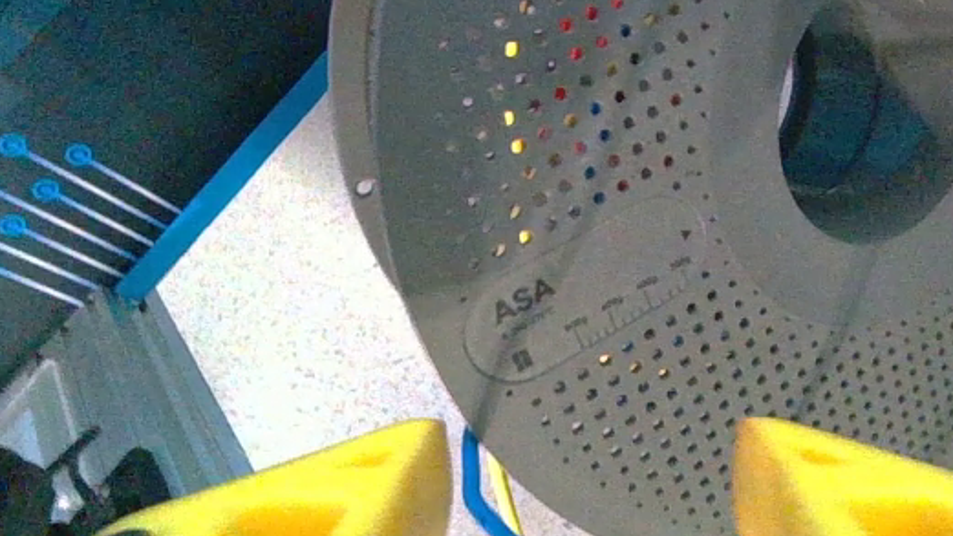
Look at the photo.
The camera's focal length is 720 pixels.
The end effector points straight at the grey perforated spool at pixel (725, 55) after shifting 0.022 meters right and 0.040 meters up.
